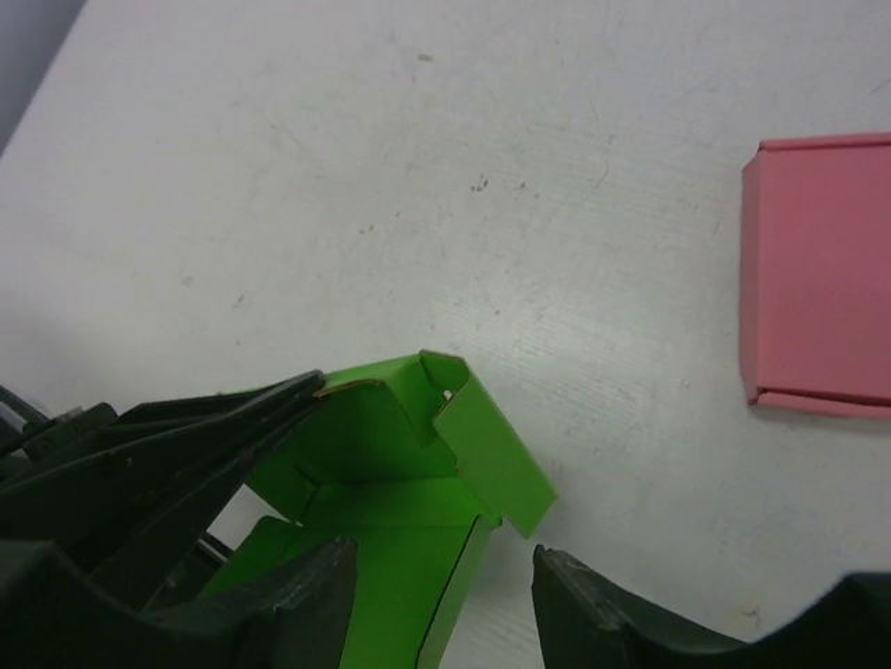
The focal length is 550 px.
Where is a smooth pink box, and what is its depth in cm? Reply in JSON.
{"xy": [815, 268], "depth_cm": 23.8}
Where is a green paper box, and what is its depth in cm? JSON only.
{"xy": [409, 466], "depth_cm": 23.9}
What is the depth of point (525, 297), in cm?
30.3
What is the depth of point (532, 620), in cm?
26.5
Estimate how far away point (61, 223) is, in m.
0.441
